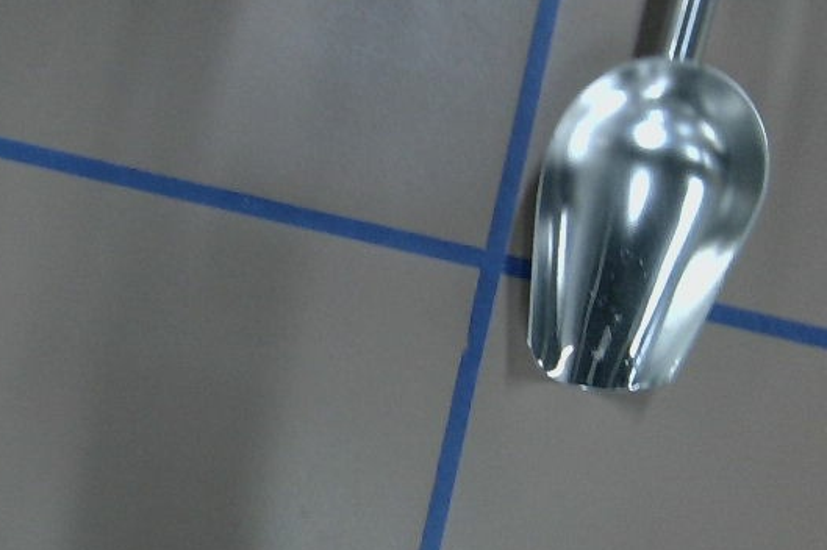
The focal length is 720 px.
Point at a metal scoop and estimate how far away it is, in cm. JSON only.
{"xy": [655, 167], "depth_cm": 31.5}
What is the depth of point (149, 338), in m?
0.349
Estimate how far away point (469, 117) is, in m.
0.354
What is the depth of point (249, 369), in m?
0.349
